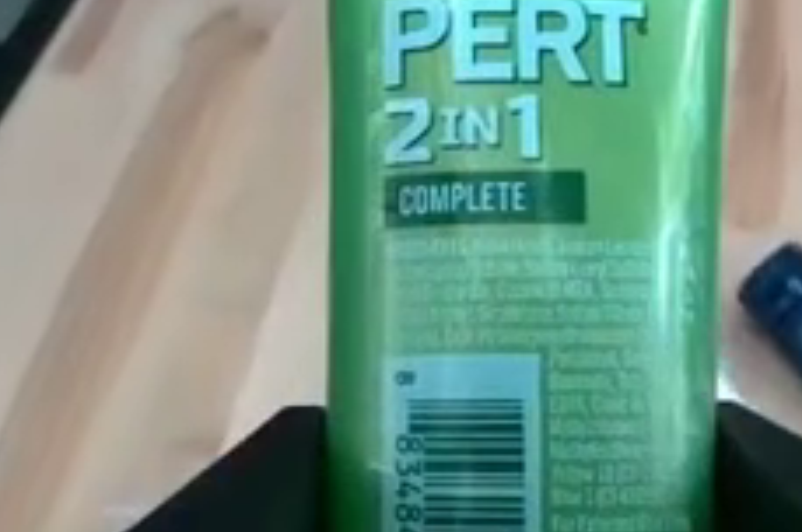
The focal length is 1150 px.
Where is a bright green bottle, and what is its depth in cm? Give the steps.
Position in the image: (527, 176)
Opposite edges: (334, 280), (716, 280)
Span in pixels = 716 - 334 = 382 px
Physical span: about 3.2 cm
Depth = focal length * physical span / span in pixels = 1150 * 3.2 / 382 = 9.6 cm
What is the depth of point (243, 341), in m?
0.399
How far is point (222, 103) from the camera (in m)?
0.479
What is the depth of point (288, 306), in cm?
40.8
